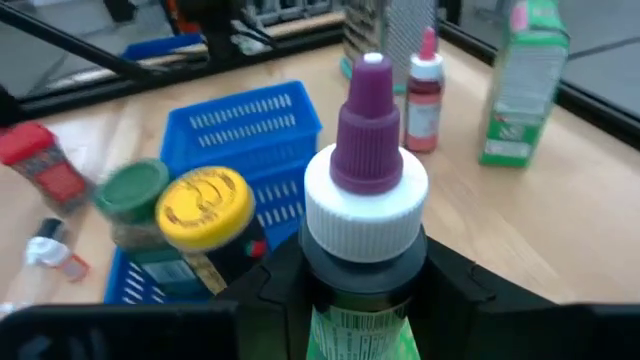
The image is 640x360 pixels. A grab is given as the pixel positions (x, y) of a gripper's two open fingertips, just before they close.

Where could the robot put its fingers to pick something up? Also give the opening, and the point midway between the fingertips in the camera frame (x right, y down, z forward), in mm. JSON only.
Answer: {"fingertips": [[45, 283], [89, 248]], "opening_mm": 39, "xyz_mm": [-218, 70, 274]}

